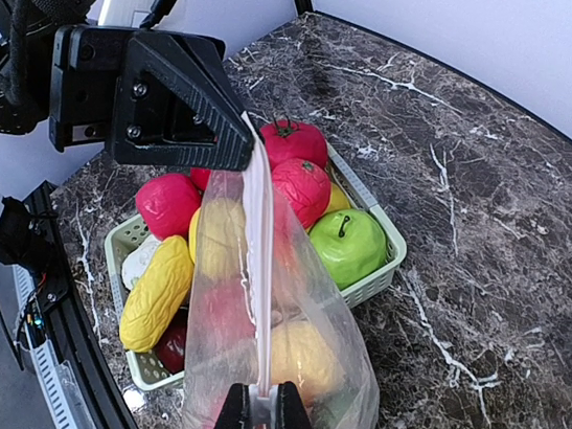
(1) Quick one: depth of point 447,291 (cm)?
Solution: About 36.8 centimeters.
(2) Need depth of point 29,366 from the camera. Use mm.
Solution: Its depth is about 417 millimeters.
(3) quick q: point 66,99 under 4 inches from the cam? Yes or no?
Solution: No.
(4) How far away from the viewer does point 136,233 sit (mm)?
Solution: It's about 426 millimeters away.
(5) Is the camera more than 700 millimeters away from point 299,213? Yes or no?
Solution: No.
